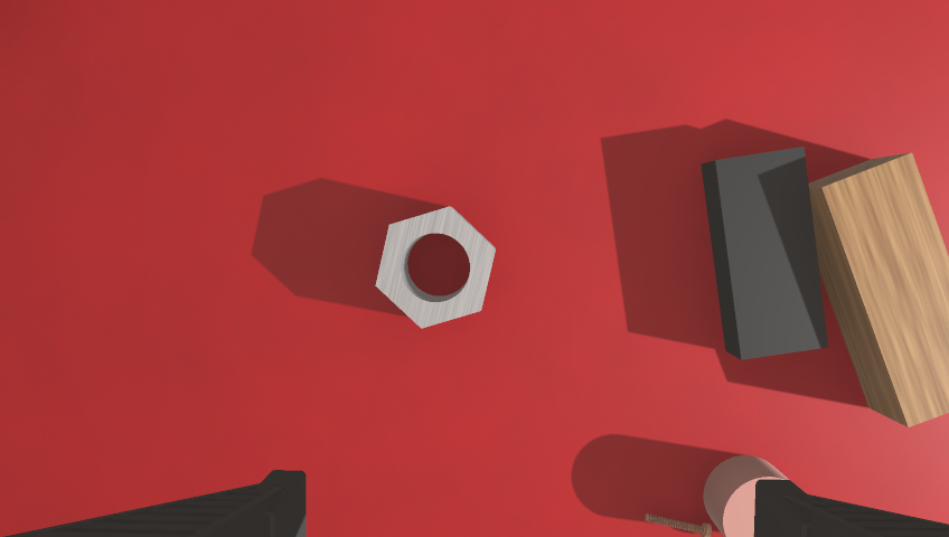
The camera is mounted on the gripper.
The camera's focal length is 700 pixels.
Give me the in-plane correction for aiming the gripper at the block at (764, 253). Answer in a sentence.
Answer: The planar move that aligns the end effector with the block at (764, 253) is 0.091 m right and 0.041 m up.
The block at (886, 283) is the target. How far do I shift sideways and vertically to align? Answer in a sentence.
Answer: You point straight at the block at (886, 283) after moving 0.129 m right and 0.031 m up.
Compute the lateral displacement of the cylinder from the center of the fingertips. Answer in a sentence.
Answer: To line the gripper up with the cylinder, it needs to move 0.081 m right.
